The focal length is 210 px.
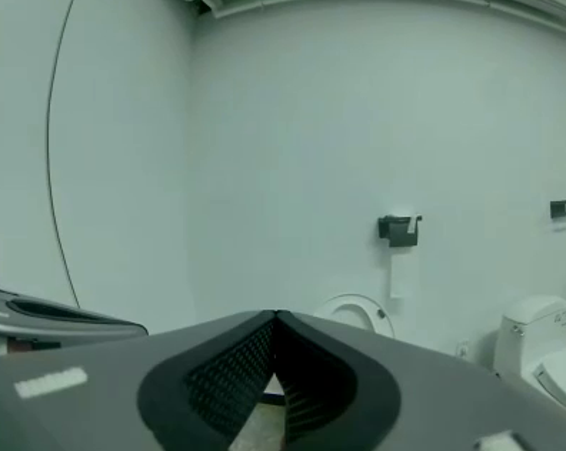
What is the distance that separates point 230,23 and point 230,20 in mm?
32

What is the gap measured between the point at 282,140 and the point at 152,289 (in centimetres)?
100.0

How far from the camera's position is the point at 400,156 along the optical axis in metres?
0.957

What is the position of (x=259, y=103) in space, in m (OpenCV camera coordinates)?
(-0.131, -0.683, 1.097)

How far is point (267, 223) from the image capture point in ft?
3.633

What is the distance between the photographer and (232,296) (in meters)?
1.161

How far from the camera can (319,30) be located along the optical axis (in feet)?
3.297

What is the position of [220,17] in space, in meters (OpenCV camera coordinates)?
(-0.447, -1.500, 1.137)

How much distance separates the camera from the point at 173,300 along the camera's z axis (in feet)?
3.529

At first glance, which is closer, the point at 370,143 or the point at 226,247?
the point at 370,143

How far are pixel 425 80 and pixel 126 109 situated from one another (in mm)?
1526

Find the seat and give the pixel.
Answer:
(356, 311)

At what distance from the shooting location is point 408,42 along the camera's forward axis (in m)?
0.902

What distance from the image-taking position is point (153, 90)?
36.36 inches

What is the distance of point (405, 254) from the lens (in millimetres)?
919

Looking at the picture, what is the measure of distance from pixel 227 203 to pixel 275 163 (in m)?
0.336

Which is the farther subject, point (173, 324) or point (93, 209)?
point (173, 324)

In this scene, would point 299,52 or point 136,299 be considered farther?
point 299,52
